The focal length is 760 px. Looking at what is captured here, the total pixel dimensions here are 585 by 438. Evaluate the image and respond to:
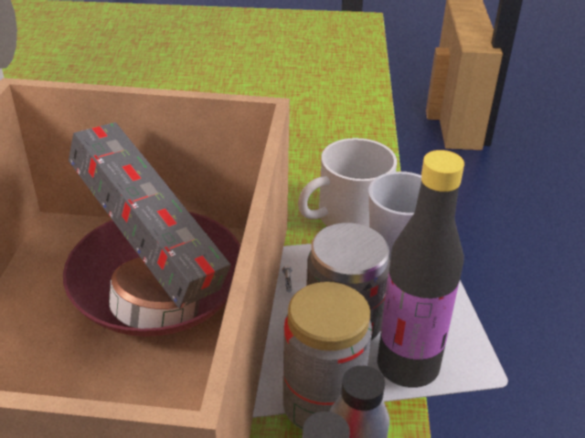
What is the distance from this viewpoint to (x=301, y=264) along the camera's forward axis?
2.700 feet

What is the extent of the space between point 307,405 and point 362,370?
10.7 cm

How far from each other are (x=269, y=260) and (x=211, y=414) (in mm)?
248

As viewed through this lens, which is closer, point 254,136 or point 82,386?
point 82,386

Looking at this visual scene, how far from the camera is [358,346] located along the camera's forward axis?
59.3 cm

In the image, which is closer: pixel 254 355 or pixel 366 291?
pixel 254 355

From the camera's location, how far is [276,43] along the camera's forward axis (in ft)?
4.08

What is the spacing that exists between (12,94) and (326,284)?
40.2cm

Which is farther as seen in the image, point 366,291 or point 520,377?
point 520,377

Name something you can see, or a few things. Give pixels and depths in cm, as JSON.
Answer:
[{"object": "jar", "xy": [322, 347], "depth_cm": 58.1}, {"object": "box", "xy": [148, 213], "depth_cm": 69.7}, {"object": "mug", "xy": [345, 191], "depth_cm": 82.9}, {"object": "bottle", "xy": [423, 278], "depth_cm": 60.9}]

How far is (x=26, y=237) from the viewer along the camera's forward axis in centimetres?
84.6

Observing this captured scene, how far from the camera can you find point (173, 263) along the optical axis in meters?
0.67

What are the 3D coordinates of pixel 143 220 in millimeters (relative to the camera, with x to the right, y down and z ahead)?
(-135, 1, 690)

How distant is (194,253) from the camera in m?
0.68

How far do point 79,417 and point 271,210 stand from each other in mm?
278

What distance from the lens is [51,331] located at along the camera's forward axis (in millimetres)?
737

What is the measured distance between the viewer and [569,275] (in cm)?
217.7

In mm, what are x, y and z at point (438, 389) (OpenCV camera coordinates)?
(134, 156, 694)
